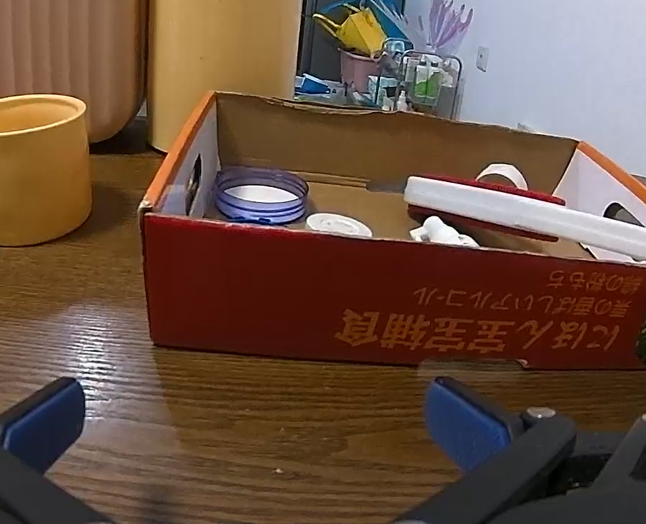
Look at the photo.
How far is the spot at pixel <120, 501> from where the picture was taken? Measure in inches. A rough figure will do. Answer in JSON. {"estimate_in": 7}
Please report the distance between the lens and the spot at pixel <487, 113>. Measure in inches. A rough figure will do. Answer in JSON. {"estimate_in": 70}
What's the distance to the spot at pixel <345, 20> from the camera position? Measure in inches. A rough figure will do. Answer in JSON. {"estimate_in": 103}
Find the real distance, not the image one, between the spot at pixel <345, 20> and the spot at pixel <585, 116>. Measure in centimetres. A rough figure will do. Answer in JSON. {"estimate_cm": 177}
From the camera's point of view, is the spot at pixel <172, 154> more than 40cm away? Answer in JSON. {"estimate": false}
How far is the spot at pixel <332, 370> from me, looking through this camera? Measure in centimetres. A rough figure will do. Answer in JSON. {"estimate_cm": 25}
